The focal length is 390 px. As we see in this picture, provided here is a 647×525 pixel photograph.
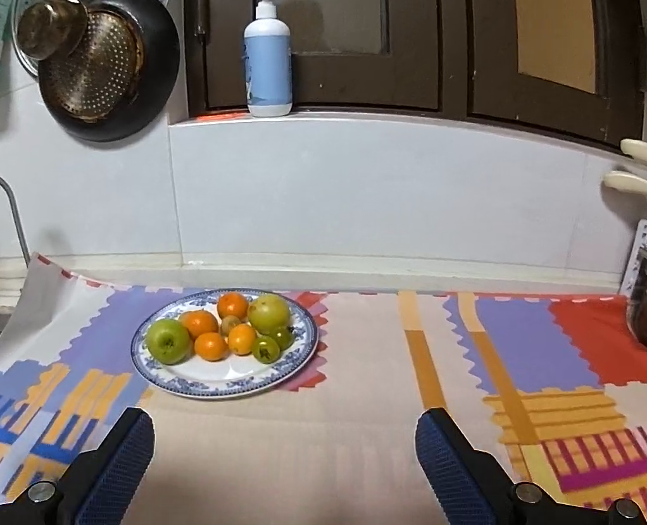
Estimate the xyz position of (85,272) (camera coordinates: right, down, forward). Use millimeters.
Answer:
(-381, 8, 544)

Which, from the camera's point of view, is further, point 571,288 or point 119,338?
point 571,288

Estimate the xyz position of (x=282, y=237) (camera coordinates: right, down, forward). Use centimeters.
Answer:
(-5.6, -3.4, 53.1)

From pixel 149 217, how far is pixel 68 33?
293 mm

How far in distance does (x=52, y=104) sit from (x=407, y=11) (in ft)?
1.663

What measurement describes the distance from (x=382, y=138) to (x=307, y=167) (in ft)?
0.336

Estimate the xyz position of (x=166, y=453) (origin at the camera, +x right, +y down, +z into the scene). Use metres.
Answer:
(-0.132, 0.162, 0.283)

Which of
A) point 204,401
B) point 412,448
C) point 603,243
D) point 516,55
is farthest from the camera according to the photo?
point 603,243

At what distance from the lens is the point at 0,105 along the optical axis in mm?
438

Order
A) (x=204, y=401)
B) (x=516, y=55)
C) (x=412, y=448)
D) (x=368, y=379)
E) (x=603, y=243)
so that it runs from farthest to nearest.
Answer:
1. (x=603, y=243)
2. (x=516, y=55)
3. (x=368, y=379)
4. (x=204, y=401)
5. (x=412, y=448)

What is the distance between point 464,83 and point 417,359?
388mm

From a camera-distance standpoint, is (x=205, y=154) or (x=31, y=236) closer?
(x=205, y=154)

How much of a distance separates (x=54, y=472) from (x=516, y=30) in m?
0.774

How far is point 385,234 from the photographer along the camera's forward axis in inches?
20.65

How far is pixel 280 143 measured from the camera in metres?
0.479

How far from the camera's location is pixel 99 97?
40.9 cm

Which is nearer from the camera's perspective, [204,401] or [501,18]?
[204,401]

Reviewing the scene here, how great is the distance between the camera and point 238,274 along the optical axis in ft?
1.764

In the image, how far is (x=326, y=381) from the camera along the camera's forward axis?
385mm

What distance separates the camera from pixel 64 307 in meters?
0.497

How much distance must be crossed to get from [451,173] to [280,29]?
0.285 meters

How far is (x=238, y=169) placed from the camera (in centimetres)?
49.3

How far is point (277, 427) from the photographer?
12.68 inches
